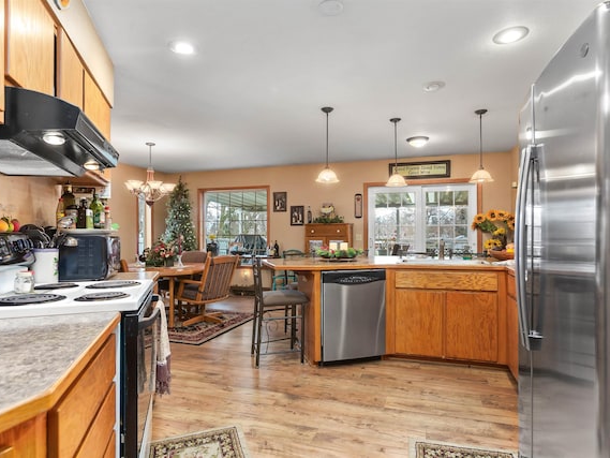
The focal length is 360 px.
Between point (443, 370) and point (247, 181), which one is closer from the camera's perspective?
point (443, 370)

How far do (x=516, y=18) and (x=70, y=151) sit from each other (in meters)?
2.66

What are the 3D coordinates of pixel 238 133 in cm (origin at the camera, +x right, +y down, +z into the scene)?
(-85, -124, 473)

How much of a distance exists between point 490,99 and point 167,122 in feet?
11.5

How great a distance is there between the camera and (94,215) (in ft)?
9.21

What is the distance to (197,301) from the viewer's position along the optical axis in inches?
173

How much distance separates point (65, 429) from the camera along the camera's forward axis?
2.68 ft

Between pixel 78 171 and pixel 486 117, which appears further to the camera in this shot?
pixel 486 117

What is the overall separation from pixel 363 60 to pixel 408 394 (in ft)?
8.10

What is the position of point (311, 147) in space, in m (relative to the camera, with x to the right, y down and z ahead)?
(0.10, -1.23, 5.49)

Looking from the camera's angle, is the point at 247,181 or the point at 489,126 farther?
the point at 247,181

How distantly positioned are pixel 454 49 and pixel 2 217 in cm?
297

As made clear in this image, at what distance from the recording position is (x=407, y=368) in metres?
3.06

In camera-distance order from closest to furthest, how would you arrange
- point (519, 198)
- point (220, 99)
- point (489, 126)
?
point (519, 198) < point (220, 99) < point (489, 126)

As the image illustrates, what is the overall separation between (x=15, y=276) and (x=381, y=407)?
2180 mm

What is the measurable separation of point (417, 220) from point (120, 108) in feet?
15.1

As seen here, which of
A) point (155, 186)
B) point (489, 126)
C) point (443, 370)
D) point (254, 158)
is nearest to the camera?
point (443, 370)

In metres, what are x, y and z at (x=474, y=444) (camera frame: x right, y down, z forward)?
(0.92, 1.16, 1.92)

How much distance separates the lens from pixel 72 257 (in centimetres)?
231

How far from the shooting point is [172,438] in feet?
6.68

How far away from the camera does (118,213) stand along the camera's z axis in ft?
21.1

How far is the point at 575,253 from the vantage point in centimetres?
93

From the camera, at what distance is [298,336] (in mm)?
4092
